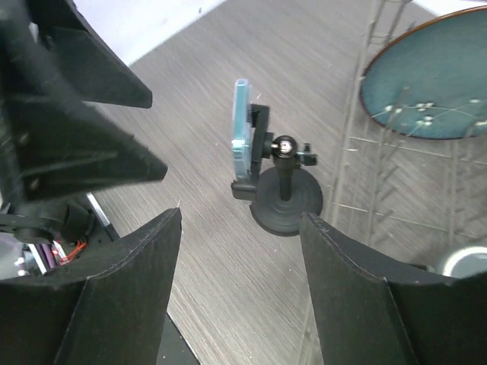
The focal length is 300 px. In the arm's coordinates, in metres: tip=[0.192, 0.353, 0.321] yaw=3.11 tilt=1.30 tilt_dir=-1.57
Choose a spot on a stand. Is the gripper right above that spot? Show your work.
Stand: at (284, 192)
Going straight down, the gripper lands at: (269, 282)
Error right in the image ≈ 0.027 m
Error up in the image ≈ 0.115 m
Image right, in the arm's axes = (cos(yaw), sin(yaw)) = (cos(3.11), sin(3.11)) = (-1.000, 0.032)
Image up, in the arm's axes = (-sin(yaw), cos(yaw)) = (-0.032, -1.000)
Move = error right · image right + error up · image up = 0.027 · (-1.000, 0.032) + 0.115 · (-0.032, -1.000) = (-0.031, -0.114) m
Target = tip + move = (0.192, 0.353) + (-0.031, -0.114) = (0.161, 0.239) m
Length of the move = √((-0.031)² + (-0.114)²) = 0.118 m
Lined up (within 0.02 m)? 0.118 ≥ 0.02, so no
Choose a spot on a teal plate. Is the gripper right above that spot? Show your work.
Teal plate: at (427, 80)
Going straight down, the gripper lands at: (269, 282)
Error right in the image ≈ 0.206 m
Error up in the image ≈ 0.219 m
Image right, in the arm's axes = (cos(yaw), sin(yaw)) = (cos(3.11), sin(3.11)) = (-1.000, 0.032)
Image up, in the arm's axes = (-sin(yaw), cos(yaw)) = (-0.032, -1.000)
Move = error right · image right + error up · image up = 0.206 · (-1.000, 0.032) + 0.219 · (-0.032, -1.000) = (-0.213, -0.212) m
Target = tip + move = (0.192, 0.353) + (-0.213, -0.212) = (-0.021, 0.141) m
Length of the move = √((-0.213)² + (-0.212)²) = 0.301 m
Lined up (within 0.02 m)? 0.301 ≥ 0.02, so no
